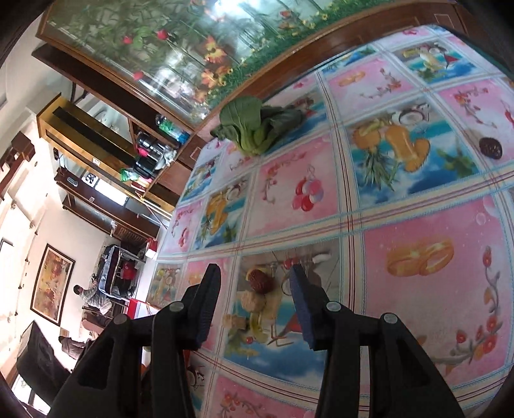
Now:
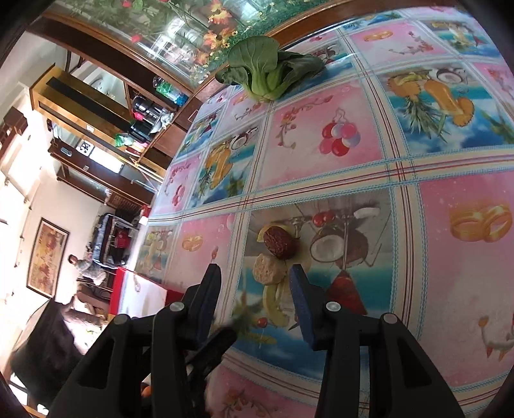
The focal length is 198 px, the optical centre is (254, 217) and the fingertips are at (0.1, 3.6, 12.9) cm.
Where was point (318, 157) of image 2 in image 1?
[291, 211]
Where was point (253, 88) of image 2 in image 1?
[242, 144]
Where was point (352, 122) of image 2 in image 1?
[319, 179]
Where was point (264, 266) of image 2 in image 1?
[249, 299]
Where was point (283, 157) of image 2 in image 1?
[266, 211]
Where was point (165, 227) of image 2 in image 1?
[173, 265]
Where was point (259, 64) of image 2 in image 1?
[246, 123]
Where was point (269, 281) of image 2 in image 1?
[252, 310]
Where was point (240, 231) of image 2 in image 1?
[233, 272]
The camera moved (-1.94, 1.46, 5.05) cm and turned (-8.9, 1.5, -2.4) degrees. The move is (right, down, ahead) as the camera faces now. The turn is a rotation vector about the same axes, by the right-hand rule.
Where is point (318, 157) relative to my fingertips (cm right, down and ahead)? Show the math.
Match in image 1: (291, 211)
Lens distortion: too large to triangulate
Depth by eye ≈ 15.4 cm
Right of the camera ≈ 5.3 cm
Down from the camera ≈ -5.0 cm
From the fingertips = (right, down, depth) − fingertips = (5.3, -5.0, 15.4) − (0.1, 3.6, 12.9) = (5.2, -8.6, 2.5) cm
If I closed now, would that point be between the fingertips? no
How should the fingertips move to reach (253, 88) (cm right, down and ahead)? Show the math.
Match in image 1: (242, 144)
Lens distortion: too large to triangulate
Depth by eye ≈ 22.9 cm
Right of the camera ≈ -0.2 cm
Down from the camera ≈ -17.6 cm
From the fingertips = (right, down, depth) − fingertips = (-0.2, -17.6, 22.9) − (0.1, 3.6, 12.9) = (-0.3, -21.2, 10.0) cm
If I closed now, would that point be between the fingertips? no
